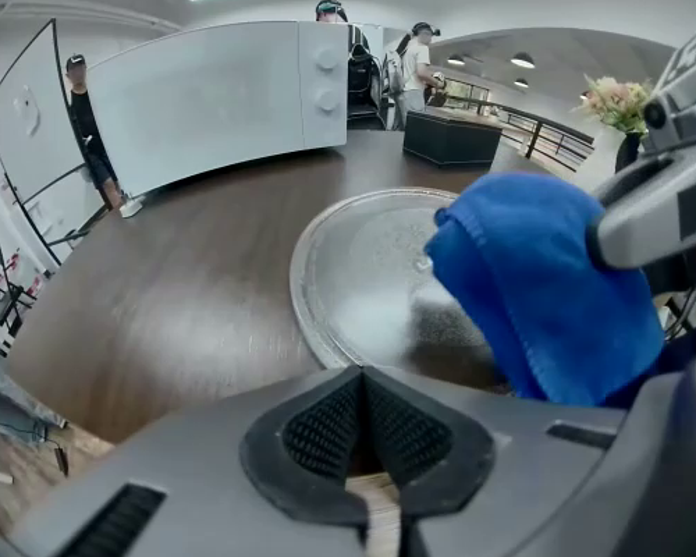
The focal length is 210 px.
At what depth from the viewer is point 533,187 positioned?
7.9cm

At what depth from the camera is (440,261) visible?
0.337 ft

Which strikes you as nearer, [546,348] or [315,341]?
[546,348]

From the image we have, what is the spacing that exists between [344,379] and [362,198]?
219 mm

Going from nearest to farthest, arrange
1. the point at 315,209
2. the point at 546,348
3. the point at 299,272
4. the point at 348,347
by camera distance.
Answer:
the point at 546,348
the point at 348,347
the point at 299,272
the point at 315,209

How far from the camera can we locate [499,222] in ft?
0.265

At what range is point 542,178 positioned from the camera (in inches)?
3.03

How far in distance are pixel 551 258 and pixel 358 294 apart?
124 mm

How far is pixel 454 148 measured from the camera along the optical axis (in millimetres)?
346

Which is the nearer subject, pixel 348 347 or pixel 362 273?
pixel 348 347

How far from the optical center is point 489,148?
0.376 metres

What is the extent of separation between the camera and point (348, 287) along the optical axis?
16.4 cm

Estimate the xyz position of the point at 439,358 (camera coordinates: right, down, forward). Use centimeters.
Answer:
(5.8, 5.3, 12.5)

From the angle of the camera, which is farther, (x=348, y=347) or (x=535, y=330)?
(x=348, y=347)

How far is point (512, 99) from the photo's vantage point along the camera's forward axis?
3121mm

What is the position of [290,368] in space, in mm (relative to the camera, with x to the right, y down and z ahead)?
(-37, 58, 128)

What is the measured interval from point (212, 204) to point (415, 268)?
29.6 cm

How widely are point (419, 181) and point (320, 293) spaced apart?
26.9 centimetres

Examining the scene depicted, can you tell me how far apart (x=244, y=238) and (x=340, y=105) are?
34.0 centimetres

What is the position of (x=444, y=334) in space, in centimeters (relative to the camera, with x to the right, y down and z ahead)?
(6.7, 4.0, 13.6)

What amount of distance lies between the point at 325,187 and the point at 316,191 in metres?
0.018

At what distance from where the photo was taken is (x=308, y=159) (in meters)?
0.387

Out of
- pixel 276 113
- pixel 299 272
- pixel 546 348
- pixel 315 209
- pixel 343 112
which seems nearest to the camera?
pixel 546 348
